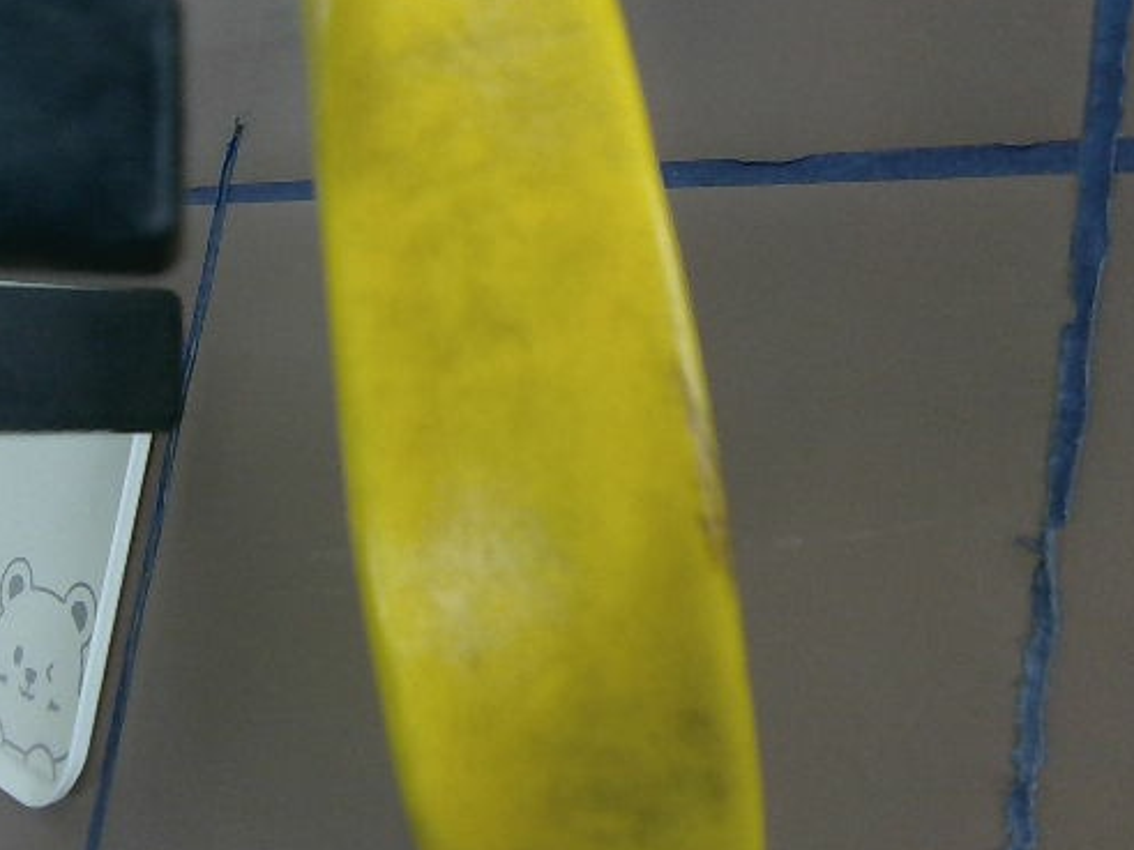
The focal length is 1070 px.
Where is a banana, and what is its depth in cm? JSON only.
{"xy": [538, 510], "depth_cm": 9.9}
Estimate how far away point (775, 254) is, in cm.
35.3
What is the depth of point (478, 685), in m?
0.099
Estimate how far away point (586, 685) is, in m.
0.097
